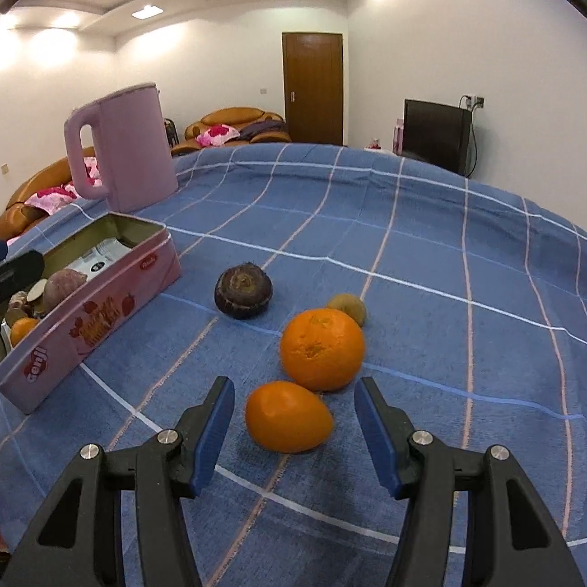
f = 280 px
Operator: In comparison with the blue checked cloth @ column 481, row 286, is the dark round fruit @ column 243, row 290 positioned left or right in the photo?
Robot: Left.
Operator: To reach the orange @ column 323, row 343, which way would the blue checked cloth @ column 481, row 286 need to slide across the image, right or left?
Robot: Left.
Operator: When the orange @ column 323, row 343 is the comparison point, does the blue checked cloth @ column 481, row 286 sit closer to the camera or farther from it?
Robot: Farther.
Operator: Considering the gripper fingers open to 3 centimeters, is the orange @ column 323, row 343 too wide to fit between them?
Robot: Yes.
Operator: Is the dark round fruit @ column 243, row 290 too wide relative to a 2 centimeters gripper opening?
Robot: Yes.
